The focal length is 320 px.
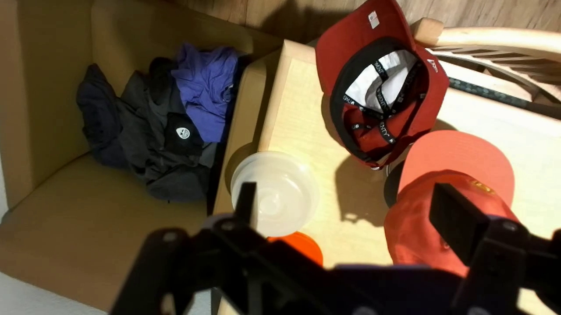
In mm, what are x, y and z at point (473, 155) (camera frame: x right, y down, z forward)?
(286, -5, 484)

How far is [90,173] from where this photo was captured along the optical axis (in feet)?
3.505

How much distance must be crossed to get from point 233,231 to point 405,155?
0.472 m

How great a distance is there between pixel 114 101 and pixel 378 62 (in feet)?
2.697

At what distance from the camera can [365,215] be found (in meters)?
0.707

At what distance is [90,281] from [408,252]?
0.789 m

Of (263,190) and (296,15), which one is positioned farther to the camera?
(296,15)

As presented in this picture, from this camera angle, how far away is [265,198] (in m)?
0.666

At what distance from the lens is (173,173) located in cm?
98.1

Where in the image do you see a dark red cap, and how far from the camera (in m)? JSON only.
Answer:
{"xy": [427, 105], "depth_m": 0.470}

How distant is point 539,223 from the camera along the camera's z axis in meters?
0.644

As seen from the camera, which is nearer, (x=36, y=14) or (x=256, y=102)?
(x=256, y=102)

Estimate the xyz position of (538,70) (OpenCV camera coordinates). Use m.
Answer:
(0.511, -0.176, 0.644)

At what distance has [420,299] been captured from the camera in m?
0.084

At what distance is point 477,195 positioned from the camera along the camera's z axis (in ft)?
1.336

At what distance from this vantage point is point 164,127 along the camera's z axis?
927 mm

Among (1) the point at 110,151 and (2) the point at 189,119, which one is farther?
(1) the point at 110,151

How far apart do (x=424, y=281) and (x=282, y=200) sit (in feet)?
1.889
